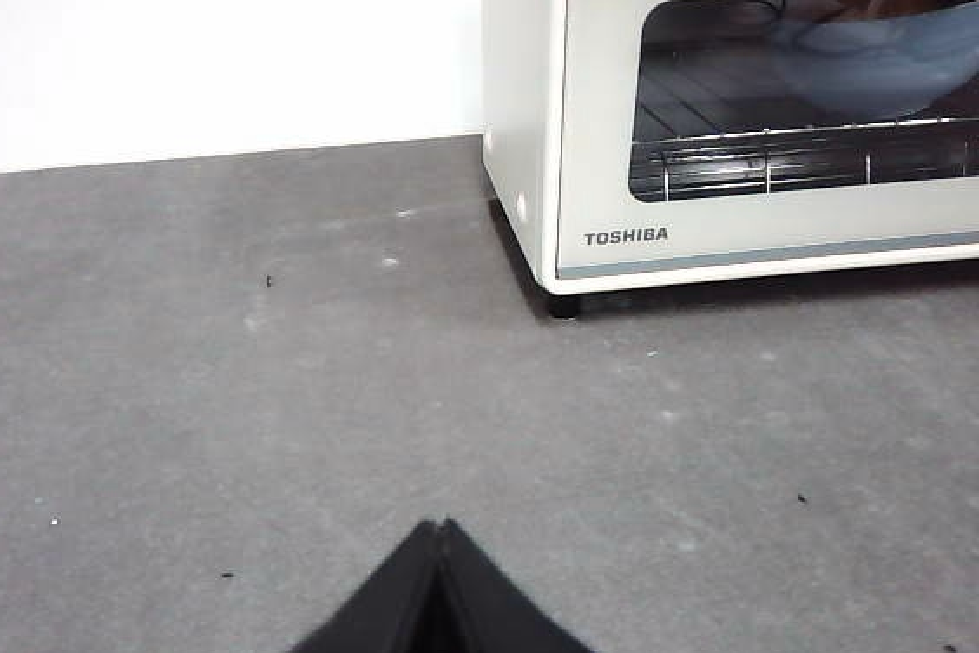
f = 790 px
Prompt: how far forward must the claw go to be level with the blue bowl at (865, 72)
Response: 281 millimetres

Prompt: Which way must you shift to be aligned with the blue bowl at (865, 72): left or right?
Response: Right

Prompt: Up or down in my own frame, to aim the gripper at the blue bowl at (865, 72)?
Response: Up

